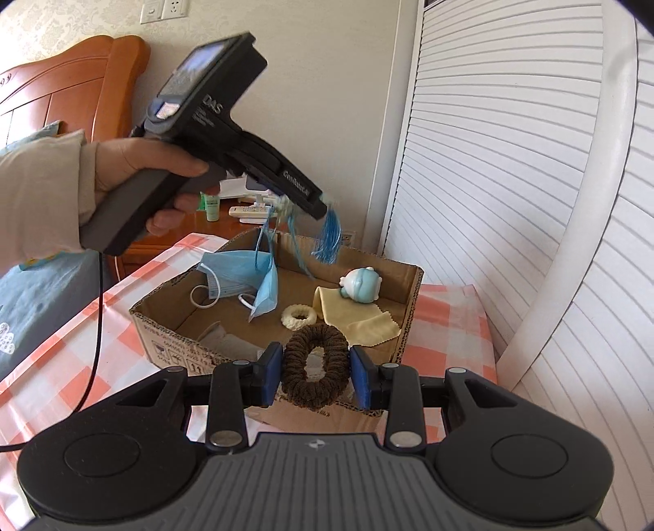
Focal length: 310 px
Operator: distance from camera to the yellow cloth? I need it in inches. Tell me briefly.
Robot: 14.9 inches from the camera.
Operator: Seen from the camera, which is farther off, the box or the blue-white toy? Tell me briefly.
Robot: It would be the blue-white toy.
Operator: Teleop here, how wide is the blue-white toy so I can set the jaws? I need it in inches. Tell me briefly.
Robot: I'd estimate 2.2 inches.
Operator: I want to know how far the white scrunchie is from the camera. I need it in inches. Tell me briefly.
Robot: 14.6 inches or so.
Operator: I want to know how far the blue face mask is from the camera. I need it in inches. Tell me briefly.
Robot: Maybe 14.7 inches.
